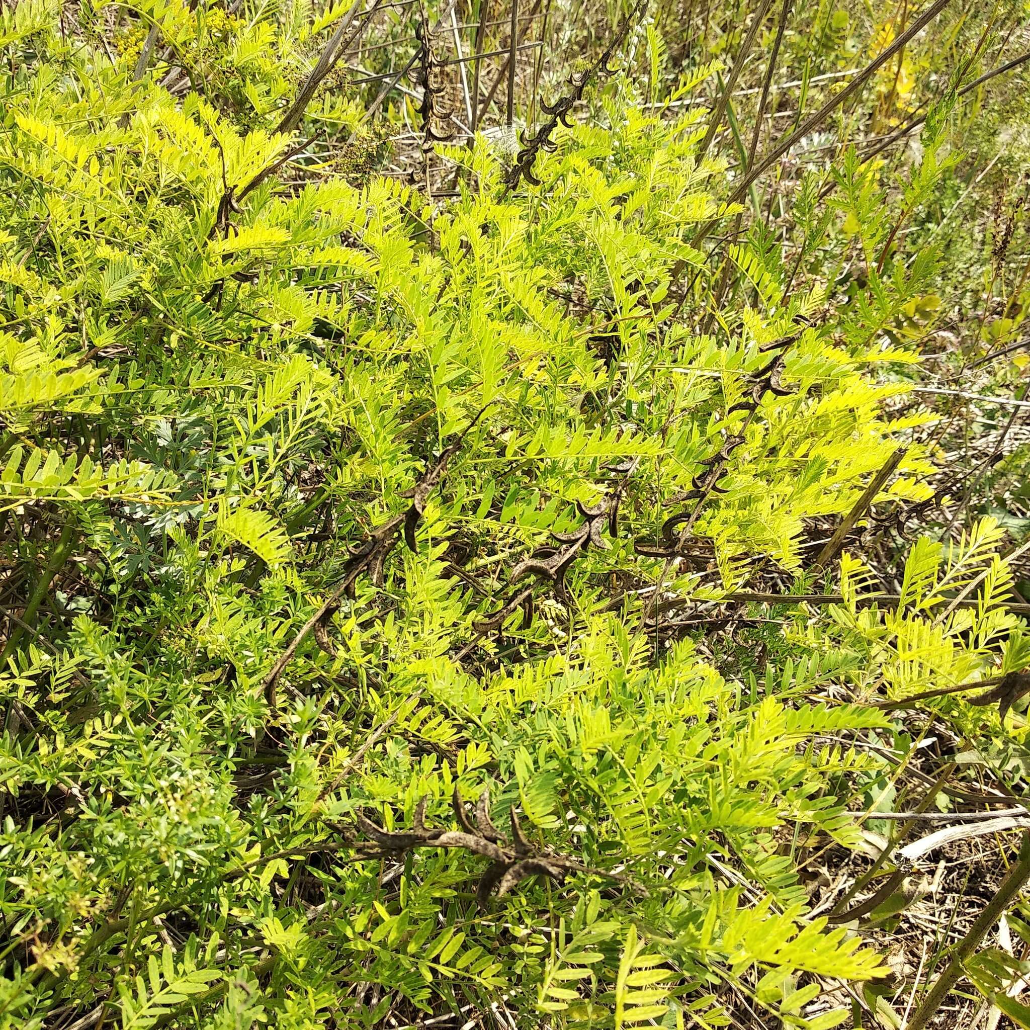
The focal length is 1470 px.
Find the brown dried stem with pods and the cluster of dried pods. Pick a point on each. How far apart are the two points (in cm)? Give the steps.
Brown dried stem with pods: at (370, 560), depth ~ 66.4 cm
Cluster of dried pods: at (473, 842), depth ~ 55.2 cm
Gap across the image ~ 11.4 cm
Depth gap = 66.4 - 55.2 = 11.2 cm
Straight-line distance = sqrt(gap across the image**2 + depth gap**2) = sqrt(11.4**2 + 11.2**2) = 16.0 cm
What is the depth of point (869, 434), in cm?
81.1
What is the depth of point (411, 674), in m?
0.631
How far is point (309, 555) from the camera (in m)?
0.760
